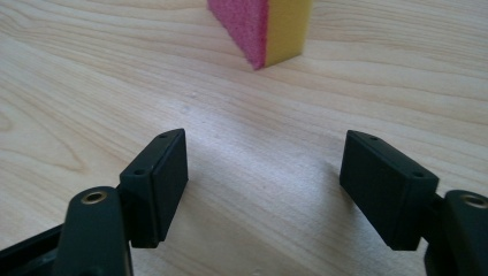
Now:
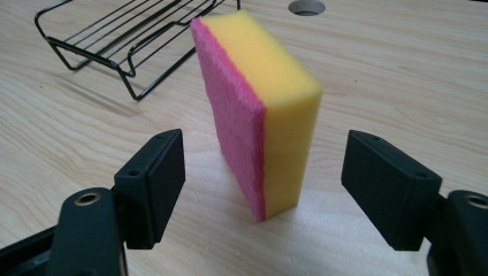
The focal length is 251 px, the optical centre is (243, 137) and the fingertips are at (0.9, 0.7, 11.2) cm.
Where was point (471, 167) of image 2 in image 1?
out of view
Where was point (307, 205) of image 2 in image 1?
[314, 54]
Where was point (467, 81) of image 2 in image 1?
out of view
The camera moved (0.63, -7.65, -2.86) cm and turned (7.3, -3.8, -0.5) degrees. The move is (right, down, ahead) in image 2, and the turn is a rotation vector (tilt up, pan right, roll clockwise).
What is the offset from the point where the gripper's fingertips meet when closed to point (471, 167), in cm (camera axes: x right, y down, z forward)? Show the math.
Match in image 1: out of view, so can't triangulate
Estimated depth ~ 18.3 cm
Right of the camera ~ 16.8 cm
Down from the camera ~ 2.2 cm
Offset = (right, down, depth) - fingertips = (16.8, 2.2, 18.3) - (0.9, 0.7, 11.2) = (15.9, 1.5, 7.1) cm
Would the fingertips close on that exact spot? no
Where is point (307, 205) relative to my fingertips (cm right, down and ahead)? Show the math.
Match in image 1: (314, 54)
Lens distortion: small
With the camera's turn undone = (314, 54) rotated by (-7.3, 3.8, 0.5) degrees = (330, 88)
Shift in y = 88 - 205 = -117 px
Pixels from centre = 88 - 137 = -49 px
Depth = (focal length * move down - pixels from centre * move ahead) / shift = (251 * (-7.65) - (-49) * (-2.86)) / (-117) = (-1920.15 - 140.14) / (-117) = -2060.29 / (-117) = 17.6 cm
Right of the camera = (x - centre x) * depth / focal length = (307 - 243) * 17.6 / 251 = 4.5 cm
Down from the camera = (y - centre y) * depth / focal length = (205 - 137) * 17.6 / 251 = 4.8 cm
Offset = (right, down, depth) - fingertips = (4.5, 4.8, 17.6) - (0.9, 0.7, 11.2) = (3.6, 4.1, 6.4) cm
Would the fingertips close on that exact spot? no
